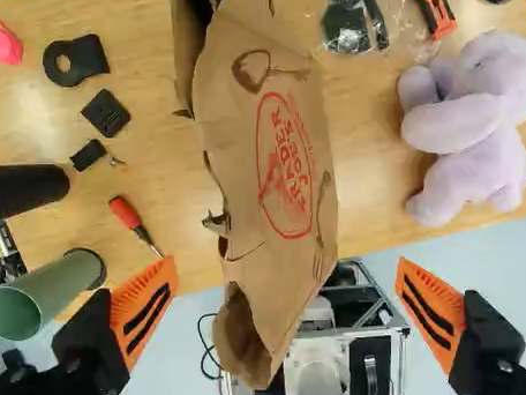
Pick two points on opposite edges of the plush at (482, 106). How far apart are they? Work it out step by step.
Actual span ~ 24.2 cm
Edges: (477, 37), (489, 200)
Span in the image = sqrt((489 - 477)**2 + (200 - 37)**2) = 163 px
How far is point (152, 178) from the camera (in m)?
0.523
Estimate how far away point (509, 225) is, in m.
1.311
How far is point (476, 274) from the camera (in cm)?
136.2
